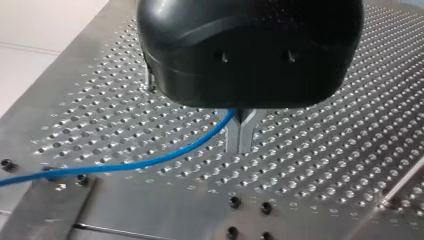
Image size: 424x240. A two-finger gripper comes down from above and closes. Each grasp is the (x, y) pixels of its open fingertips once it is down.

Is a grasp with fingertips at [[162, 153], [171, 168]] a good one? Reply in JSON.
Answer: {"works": true}

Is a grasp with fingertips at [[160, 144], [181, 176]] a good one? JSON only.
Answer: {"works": true}

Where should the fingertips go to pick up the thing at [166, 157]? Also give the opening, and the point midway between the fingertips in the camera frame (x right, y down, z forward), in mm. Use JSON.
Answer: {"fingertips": [[175, 145], [187, 165]], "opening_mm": 30, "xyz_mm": [-35, 29, 317]}

